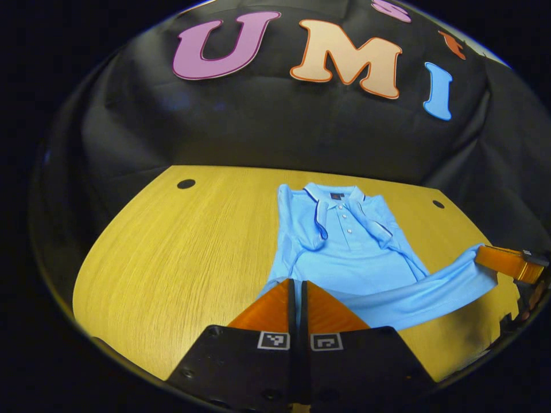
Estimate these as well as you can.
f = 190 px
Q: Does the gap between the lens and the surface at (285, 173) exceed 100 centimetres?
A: no
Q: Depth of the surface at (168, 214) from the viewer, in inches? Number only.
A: 14.0
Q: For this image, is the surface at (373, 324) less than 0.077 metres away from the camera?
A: no
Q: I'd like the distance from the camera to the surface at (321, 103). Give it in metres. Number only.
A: 0.415
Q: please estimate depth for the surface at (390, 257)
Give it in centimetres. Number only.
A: 27.3
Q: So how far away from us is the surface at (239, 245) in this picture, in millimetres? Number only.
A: 301
